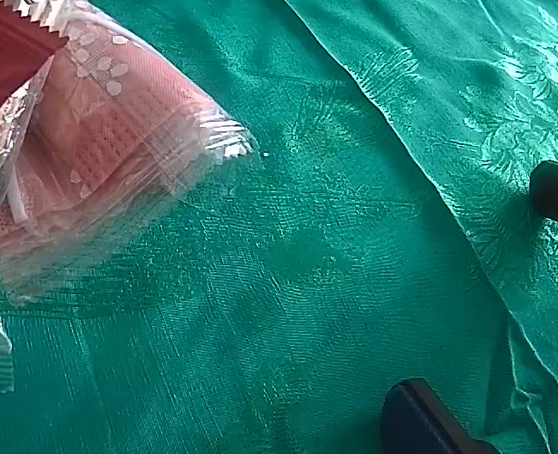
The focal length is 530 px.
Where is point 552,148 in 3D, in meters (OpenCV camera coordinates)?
(0.113, -0.031, 0.193)

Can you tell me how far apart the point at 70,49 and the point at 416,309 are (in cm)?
11.6

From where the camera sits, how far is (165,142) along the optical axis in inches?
4.78

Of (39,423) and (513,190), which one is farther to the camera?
(513,190)

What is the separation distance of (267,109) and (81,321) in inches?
3.69

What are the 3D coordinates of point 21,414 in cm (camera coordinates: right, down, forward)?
(-5.4, 4.2, 10.0)

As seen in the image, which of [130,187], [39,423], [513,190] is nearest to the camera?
[39,423]

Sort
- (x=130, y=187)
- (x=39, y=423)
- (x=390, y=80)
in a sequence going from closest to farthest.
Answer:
(x=39, y=423) < (x=130, y=187) < (x=390, y=80)

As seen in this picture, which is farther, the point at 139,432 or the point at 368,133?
the point at 368,133

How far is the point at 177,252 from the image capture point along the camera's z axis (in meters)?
0.134

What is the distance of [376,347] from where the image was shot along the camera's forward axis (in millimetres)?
129

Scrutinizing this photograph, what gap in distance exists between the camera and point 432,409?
0.327 ft

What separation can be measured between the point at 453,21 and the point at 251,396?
212mm

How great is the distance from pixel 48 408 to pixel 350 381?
7.0cm

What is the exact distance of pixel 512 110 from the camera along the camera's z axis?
20.3 cm

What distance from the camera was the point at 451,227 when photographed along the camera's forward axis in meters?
0.157

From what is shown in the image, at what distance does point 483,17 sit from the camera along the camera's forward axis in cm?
25.4

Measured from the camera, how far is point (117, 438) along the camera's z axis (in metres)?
0.103

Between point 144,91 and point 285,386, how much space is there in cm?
7.8

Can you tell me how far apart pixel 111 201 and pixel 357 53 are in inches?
5.03

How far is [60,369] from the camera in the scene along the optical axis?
10.9 cm

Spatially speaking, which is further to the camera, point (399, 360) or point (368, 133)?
point (368, 133)

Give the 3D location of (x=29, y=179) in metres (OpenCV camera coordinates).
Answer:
(-0.062, -0.012, 0.122)
